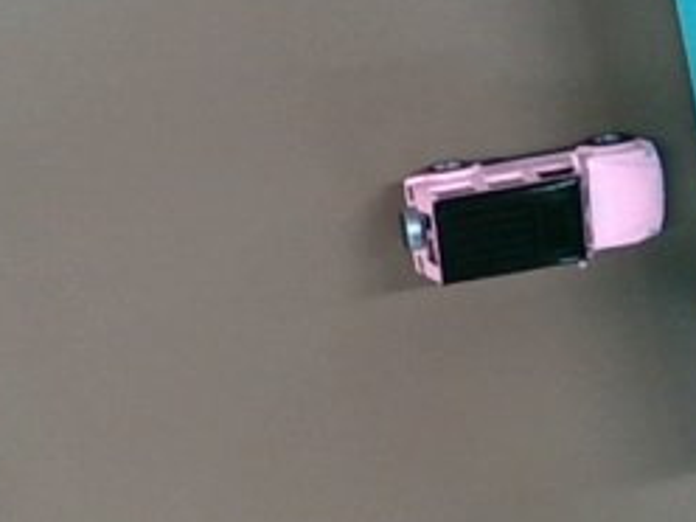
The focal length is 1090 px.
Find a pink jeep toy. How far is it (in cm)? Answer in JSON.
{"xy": [517, 211], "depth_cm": 52.0}
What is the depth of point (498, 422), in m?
0.594
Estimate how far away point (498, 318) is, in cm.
57.7
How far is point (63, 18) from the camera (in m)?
0.524
